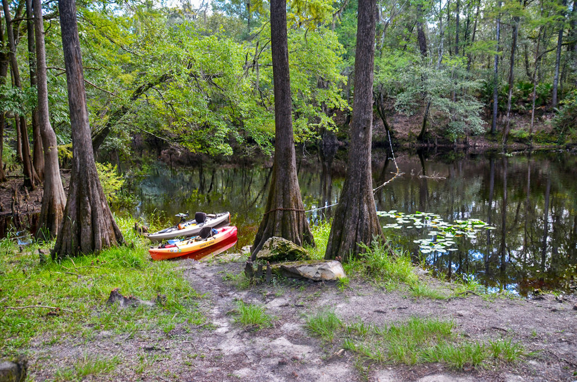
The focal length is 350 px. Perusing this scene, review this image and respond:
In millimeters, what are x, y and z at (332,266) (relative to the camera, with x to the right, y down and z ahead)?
(724, 1237, 5746)

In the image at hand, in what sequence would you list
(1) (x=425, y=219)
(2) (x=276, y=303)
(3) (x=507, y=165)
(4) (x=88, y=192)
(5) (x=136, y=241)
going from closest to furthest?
(2) (x=276, y=303)
(4) (x=88, y=192)
(5) (x=136, y=241)
(1) (x=425, y=219)
(3) (x=507, y=165)

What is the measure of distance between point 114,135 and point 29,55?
373 inches

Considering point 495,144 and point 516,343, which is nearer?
point 516,343

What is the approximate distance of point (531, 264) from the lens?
302 inches

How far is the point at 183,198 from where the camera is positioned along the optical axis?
17.5 m

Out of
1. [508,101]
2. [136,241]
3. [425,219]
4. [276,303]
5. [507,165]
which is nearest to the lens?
[276,303]

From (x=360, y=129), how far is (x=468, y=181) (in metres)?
13.4

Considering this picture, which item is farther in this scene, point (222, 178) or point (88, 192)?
point (222, 178)

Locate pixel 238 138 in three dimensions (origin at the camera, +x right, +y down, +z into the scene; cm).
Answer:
(-197, -207, 1371)

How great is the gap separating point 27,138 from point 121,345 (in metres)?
15.0

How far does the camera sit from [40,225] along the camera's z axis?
9047 mm

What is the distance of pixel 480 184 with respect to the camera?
16594mm

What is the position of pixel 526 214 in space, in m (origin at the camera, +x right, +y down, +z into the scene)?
(7.66, 0.76, 11.31)

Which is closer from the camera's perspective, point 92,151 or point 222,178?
point 92,151

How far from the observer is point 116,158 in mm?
35781

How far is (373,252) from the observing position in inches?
243

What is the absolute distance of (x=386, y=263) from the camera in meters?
6.02

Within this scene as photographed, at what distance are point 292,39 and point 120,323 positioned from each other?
13.4 m

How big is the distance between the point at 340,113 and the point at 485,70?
14.1 meters

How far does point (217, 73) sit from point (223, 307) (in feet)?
34.9

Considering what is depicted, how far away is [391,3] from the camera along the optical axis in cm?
2673

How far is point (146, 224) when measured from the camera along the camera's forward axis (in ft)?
40.1
